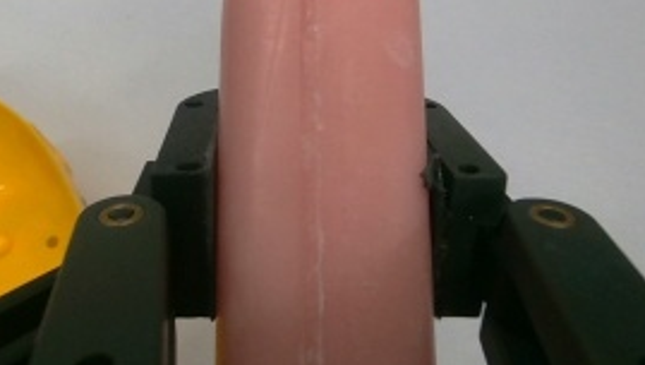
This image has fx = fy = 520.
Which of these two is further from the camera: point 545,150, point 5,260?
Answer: Looks like point 545,150.
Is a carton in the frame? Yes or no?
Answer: no
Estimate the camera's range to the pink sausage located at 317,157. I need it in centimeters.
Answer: Roughly 8.0 cm.
